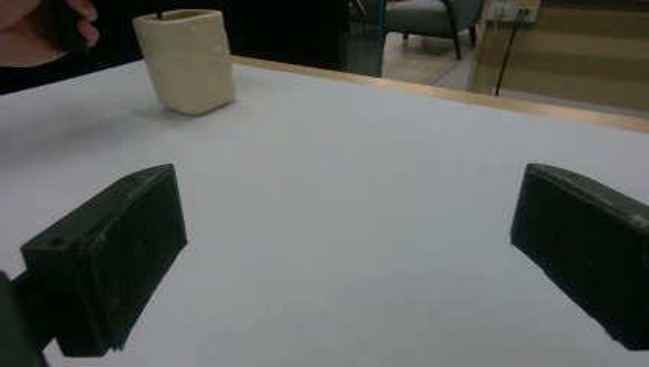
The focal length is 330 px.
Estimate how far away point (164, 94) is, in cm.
40.7
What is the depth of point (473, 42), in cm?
366.6
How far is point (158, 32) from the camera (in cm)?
35.5
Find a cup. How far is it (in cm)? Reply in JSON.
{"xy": [182, 38], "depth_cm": 35.8}
